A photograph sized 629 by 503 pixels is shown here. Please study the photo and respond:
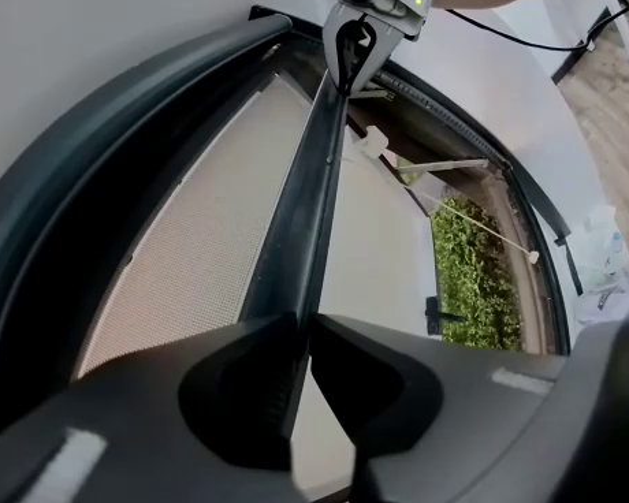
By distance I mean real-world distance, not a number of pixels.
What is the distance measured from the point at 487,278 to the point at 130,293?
4383 millimetres

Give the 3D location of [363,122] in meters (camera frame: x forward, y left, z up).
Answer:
(0.506, -0.143, 0.360)

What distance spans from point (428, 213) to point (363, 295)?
1.892ft

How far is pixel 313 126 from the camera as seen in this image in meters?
0.163

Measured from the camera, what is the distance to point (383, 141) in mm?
473

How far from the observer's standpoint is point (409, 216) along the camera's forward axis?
69.5cm

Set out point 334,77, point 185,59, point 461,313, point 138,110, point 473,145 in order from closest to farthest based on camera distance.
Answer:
point 138,110 < point 185,59 < point 334,77 < point 473,145 < point 461,313

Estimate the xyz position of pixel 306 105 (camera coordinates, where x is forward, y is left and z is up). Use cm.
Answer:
(44.0, 1.6, 36.5)

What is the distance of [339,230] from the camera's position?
1.335ft

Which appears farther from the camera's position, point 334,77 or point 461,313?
point 461,313

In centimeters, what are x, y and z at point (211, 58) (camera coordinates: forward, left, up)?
(14.2, 10.7, 19.8)

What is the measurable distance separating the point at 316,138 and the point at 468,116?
2.005 ft

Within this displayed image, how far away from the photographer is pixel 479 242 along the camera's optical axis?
3.425m

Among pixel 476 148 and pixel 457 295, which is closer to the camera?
pixel 476 148

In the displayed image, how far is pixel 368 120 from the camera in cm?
50.9

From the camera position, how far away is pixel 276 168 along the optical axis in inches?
13.04

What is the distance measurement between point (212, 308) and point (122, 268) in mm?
104

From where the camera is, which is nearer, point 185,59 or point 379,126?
point 185,59

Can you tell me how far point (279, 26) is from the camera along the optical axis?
0.837 feet

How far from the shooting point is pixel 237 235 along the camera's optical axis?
260mm

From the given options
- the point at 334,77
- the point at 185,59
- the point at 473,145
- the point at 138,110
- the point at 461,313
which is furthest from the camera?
the point at 461,313

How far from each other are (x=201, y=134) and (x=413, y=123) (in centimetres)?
55.6

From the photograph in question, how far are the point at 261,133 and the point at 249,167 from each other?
87 mm
